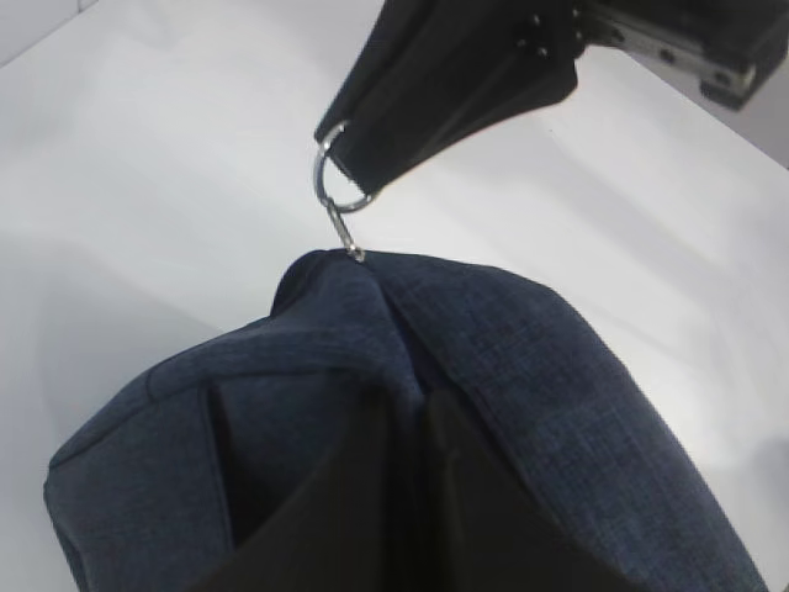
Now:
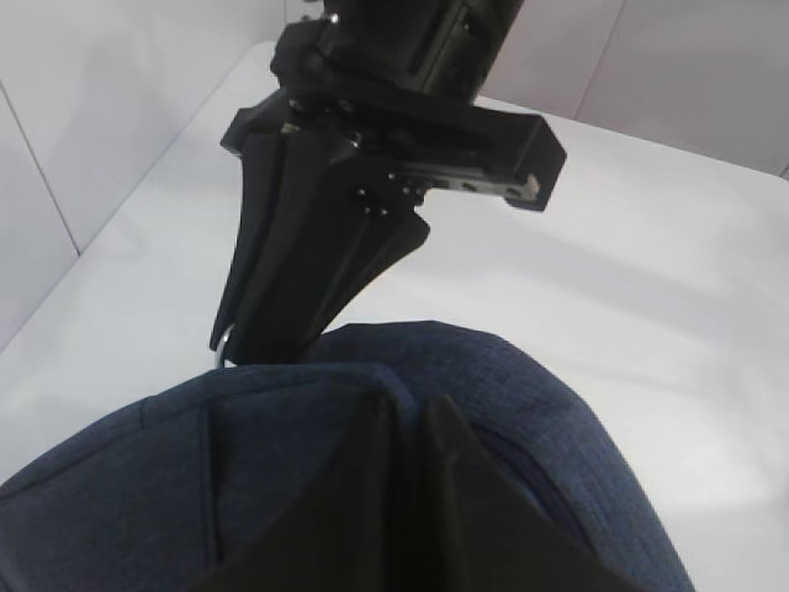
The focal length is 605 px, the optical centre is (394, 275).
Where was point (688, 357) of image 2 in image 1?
[686, 300]
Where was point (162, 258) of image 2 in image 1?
[176, 17]
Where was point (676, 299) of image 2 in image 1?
[688, 243]
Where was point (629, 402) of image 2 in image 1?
[626, 324]
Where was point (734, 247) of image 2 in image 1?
[748, 214]
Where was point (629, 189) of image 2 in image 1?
[670, 125]
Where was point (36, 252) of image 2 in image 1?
out of view
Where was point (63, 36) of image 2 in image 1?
out of view
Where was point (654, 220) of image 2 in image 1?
[685, 163]
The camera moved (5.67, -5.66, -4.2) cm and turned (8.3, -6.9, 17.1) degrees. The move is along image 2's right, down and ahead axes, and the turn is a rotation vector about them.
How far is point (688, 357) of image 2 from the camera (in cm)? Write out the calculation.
Same point in image 1: (686, 300)
Lens distortion: small
With the camera's turn undone = (686, 300) rotated by (-8.3, 6.9, -17.1) degrees = (790, 287)
Parallax in x = 790 - 688 = 102 px
Pixels from centre = 790 - 394 = 396 px
Depth = (focal length * move right - pixels from centre * move ahead) / parallax = (605 * 5.67 - 396 * (-4.2)) / 102 = (3430.35 - (-1663.2)) / 102 = 5093.55 / 102 = 49.9 cm
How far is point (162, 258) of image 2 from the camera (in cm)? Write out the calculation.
Same point in image 1: (176, 17)
Lens distortion: small
With the camera's turn undone = (176, 17) rotated by (-8.3, 6.9, -17.1) degrees = (214, 180)
Parallax in y = 180 - 258 = -78 px
Pixels from centre = 180 - 275 = -95 px
Depth = (focal length * move down - pixels from centre * move ahead) / parallax = (605 * (-5.66) - (-95) * (-4.2)) / (-78) = (-3424.3 - 399) / (-78) = -3823.3 / (-78) = 49.0 cm
